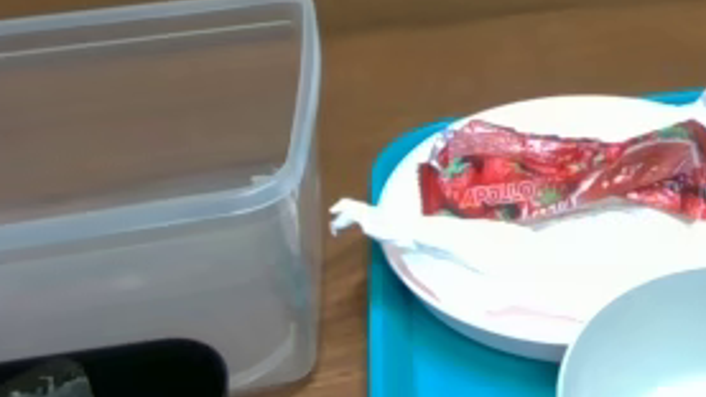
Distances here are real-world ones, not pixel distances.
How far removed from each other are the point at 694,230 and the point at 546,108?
11.5cm

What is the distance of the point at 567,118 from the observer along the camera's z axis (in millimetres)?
419

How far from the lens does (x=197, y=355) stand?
294 mm

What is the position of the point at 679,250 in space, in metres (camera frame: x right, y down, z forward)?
(0.138, 0.023, 0.337)

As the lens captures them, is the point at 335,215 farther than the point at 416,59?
No

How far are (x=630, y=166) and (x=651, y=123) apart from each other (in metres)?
0.075

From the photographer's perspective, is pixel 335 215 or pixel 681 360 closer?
pixel 681 360

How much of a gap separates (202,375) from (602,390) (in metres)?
0.134

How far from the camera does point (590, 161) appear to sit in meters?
0.345

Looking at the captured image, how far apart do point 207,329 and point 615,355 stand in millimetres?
138

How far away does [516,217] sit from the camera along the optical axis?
350mm

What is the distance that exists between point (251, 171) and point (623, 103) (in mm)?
201

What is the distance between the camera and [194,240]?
0.908ft

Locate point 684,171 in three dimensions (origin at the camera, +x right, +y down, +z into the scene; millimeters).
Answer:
(143, -11, 341)

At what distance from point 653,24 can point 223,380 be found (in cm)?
40.8

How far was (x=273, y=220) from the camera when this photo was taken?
0.911ft

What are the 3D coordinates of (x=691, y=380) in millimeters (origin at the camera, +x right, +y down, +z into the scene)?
(116, 63, 276)

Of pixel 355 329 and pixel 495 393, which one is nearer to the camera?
pixel 495 393

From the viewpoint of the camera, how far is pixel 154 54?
0.432 metres

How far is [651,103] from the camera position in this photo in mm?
415

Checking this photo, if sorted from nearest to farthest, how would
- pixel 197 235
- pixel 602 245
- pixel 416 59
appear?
pixel 197 235 → pixel 602 245 → pixel 416 59

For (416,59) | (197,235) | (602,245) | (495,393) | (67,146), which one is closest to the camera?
(197,235)

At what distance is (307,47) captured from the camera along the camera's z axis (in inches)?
13.93
